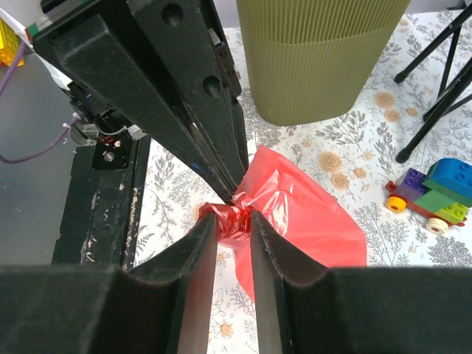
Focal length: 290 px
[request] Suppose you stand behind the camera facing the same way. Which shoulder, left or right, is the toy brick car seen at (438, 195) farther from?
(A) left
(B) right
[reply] A
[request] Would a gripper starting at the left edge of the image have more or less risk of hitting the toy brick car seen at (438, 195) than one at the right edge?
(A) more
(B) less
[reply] B
